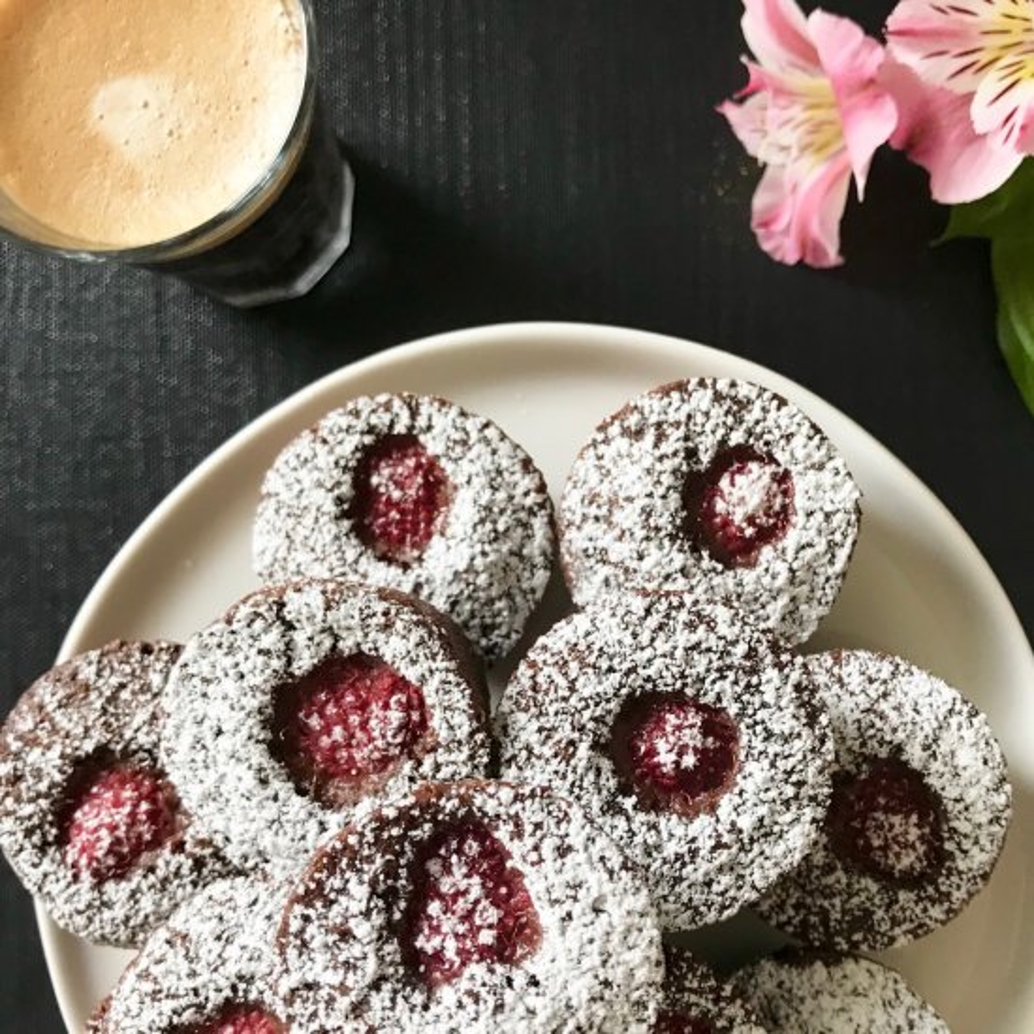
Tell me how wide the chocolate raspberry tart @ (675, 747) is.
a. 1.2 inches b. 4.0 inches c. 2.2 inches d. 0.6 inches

c

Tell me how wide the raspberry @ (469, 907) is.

0.8 inches

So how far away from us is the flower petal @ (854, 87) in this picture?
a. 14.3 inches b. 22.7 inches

a

